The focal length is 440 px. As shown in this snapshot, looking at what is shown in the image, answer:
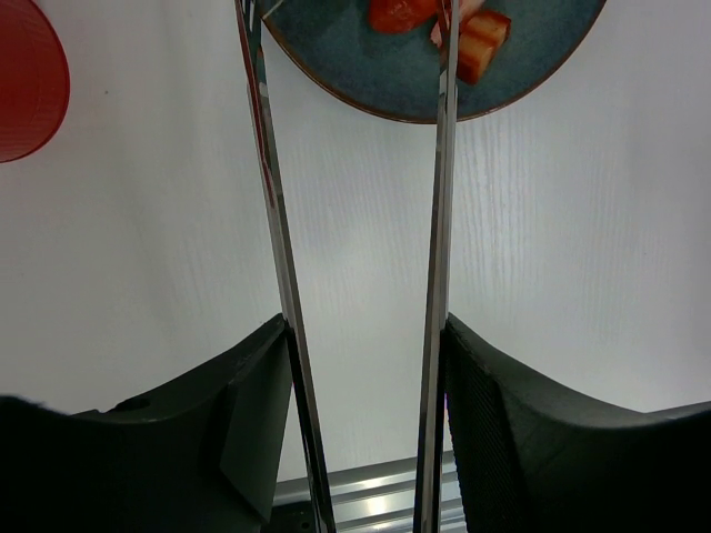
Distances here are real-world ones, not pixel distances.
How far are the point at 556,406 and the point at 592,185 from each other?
274mm

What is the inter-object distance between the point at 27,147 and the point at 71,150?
2.2cm

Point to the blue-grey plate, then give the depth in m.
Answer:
(356,67), 0.244 m

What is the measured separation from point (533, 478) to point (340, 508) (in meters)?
0.34

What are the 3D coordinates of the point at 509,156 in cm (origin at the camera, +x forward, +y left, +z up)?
(28.7, -9.8, 7.4)

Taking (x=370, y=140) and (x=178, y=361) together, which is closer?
(x=370, y=140)

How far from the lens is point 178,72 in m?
0.25

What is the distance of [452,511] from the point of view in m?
0.37

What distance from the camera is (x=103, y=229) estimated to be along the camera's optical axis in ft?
0.90

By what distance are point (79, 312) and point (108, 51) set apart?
6.54 inches

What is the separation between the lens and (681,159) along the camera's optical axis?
300 mm

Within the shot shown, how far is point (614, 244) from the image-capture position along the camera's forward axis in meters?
0.32

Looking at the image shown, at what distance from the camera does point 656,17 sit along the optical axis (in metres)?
0.27

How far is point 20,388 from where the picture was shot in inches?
11.85

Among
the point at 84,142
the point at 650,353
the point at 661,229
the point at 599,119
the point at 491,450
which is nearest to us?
the point at 491,450

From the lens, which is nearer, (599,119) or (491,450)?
(491,450)

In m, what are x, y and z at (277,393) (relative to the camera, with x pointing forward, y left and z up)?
(0.120, 0.023, -0.035)

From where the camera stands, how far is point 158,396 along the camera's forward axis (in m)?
0.08
